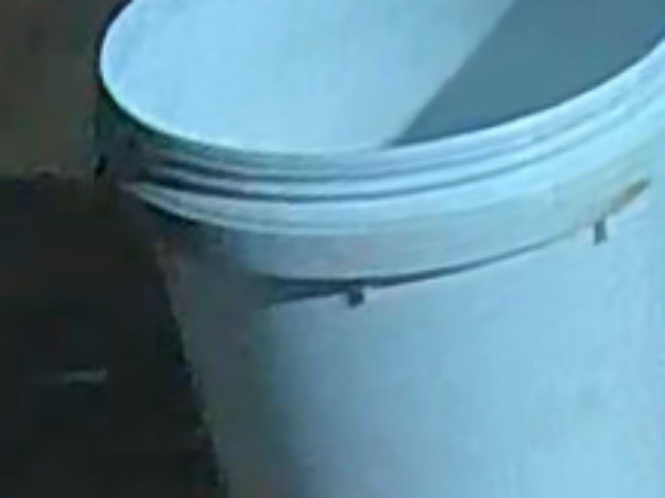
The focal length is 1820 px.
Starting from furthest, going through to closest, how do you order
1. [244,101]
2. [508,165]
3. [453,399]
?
[244,101] > [453,399] > [508,165]

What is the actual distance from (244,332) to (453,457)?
0.130m

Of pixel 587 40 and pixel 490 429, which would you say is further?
pixel 587 40

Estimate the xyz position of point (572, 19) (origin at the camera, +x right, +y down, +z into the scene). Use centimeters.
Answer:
(14.0, -13.3, 106.4)

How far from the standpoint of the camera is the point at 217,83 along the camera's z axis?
1056 mm

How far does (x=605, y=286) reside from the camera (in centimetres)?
85.8

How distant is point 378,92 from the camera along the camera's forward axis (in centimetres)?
109.4

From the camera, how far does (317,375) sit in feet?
2.899

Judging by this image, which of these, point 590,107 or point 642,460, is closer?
point 590,107

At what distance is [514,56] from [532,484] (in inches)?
10.76

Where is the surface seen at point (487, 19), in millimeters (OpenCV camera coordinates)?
(92, -136, 1087)

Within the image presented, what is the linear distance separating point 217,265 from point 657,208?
206 millimetres

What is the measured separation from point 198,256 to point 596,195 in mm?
184

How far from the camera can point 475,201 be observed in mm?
814

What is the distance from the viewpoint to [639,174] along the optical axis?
83.1 cm

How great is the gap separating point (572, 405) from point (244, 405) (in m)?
0.164

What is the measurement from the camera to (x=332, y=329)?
851 mm

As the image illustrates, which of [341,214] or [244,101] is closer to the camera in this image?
[341,214]

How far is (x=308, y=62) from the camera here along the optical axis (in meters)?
1.057

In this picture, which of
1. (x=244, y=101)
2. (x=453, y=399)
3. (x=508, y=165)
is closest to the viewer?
(x=508, y=165)

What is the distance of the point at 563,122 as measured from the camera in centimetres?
80.8

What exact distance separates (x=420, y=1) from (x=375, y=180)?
0.965ft

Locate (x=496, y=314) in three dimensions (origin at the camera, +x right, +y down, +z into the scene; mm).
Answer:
(77, 31, 853)
